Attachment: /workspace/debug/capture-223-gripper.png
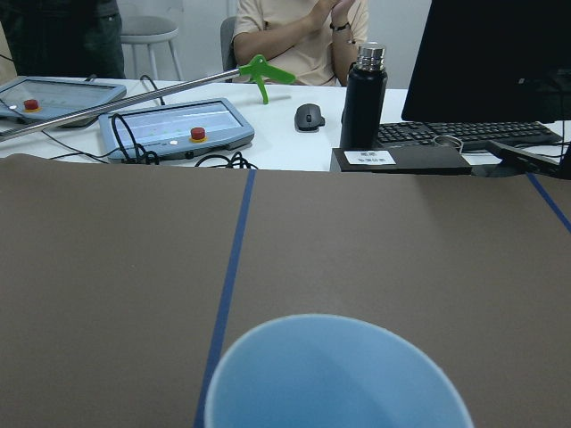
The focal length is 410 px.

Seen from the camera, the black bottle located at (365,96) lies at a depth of 28.3 in.
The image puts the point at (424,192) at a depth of 22.0 in.
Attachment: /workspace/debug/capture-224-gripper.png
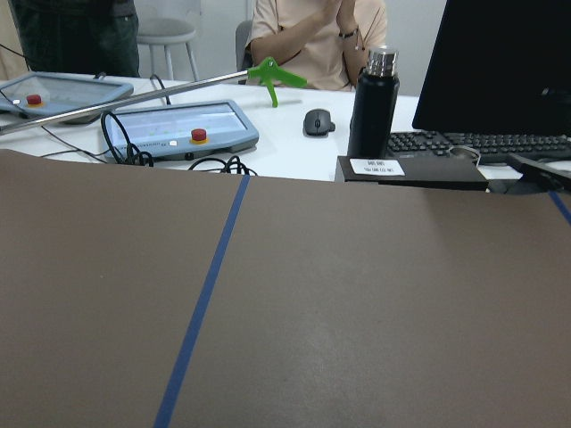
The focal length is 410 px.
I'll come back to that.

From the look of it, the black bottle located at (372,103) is 26.5 in from the camera.
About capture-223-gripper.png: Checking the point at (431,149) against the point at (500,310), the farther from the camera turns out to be the point at (431,149).
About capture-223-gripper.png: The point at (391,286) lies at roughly 16.2 in from the camera.
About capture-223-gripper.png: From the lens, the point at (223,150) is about 33.4 in away.
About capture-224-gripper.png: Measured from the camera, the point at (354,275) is 15.9 in away.
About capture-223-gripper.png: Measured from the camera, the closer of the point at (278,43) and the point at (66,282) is the point at (66,282).
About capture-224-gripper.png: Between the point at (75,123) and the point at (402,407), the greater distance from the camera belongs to the point at (75,123).
